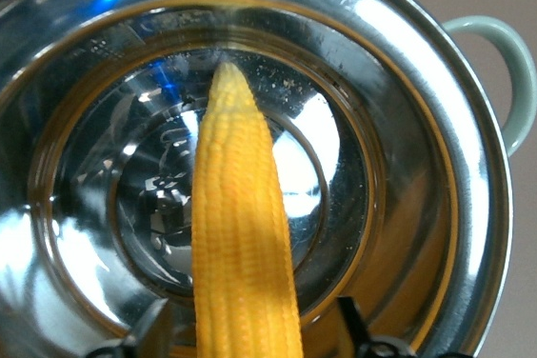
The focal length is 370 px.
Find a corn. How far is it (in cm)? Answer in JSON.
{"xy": [242, 249], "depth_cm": 14.9}
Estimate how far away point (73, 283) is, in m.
0.198
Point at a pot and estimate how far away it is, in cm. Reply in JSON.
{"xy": [447, 135], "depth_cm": 14.9}
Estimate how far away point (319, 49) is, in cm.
16.7
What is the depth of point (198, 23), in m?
0.154
